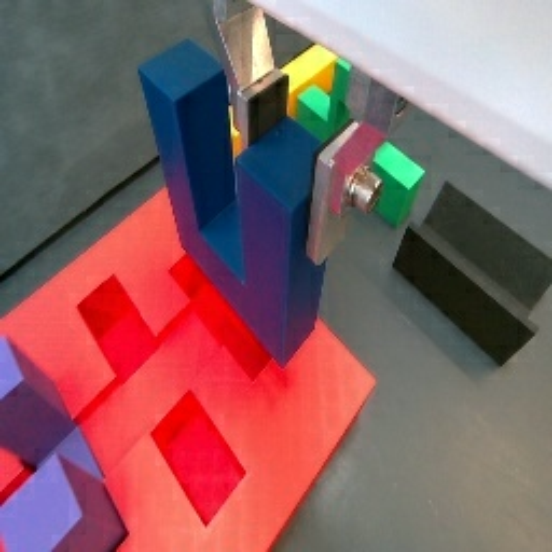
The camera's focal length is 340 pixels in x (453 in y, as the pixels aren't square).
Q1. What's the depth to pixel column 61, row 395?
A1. Approx. 23.6 centimetres.

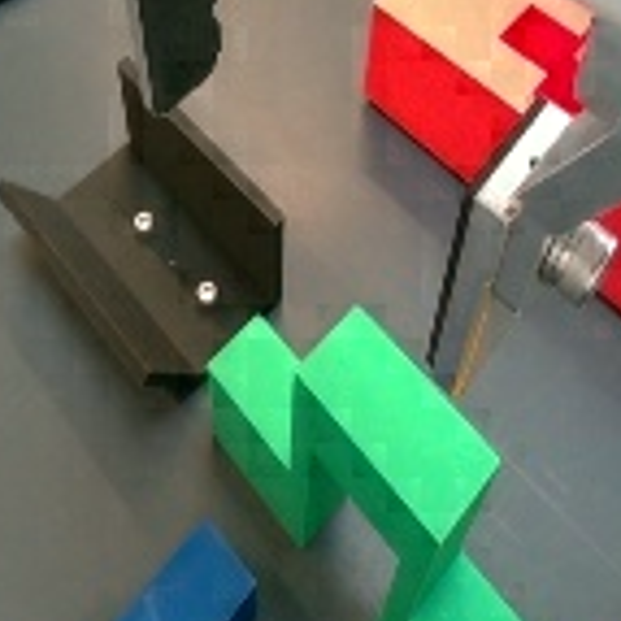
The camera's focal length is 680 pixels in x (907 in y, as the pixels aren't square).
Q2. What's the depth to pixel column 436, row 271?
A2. Approx. 37.0 centimetres.

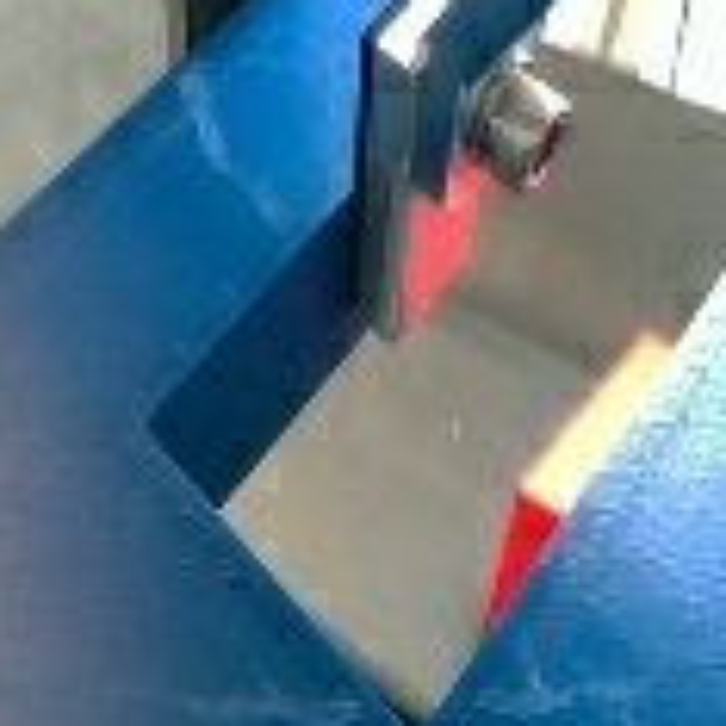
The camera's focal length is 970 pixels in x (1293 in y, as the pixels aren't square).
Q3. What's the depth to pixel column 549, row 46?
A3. Approx. 66.6 centimetres.

